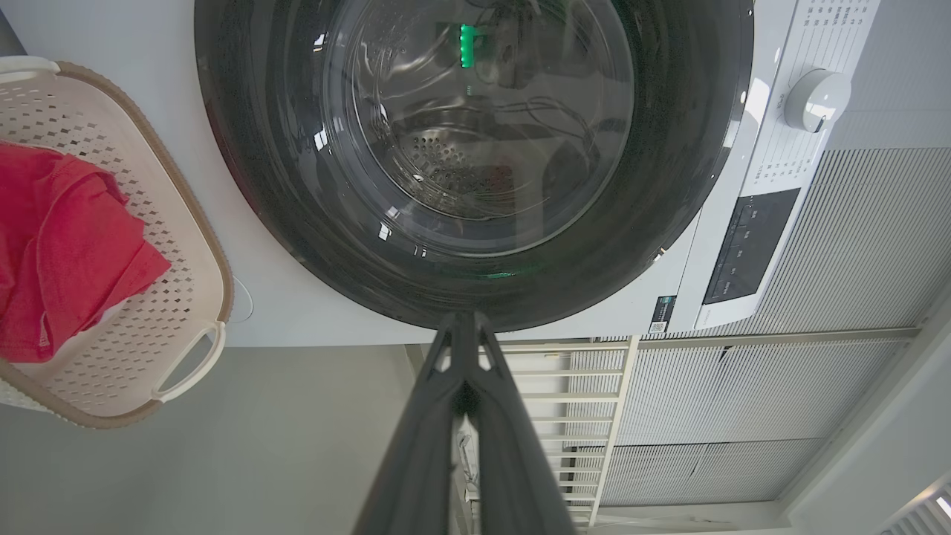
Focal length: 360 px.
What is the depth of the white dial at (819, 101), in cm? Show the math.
Real size ≈ 5.1 cm
Endpoints: (791, 90), (843, 110)
Apparent size = √((843 - 791)² + (110 - 90)²) = 56 px
Distance = focal length · real size / apparent size = 360 · 5.1 / 56 = 32.8 cm
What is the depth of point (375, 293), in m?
0.426
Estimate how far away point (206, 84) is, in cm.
30.7
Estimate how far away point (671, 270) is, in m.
0.441
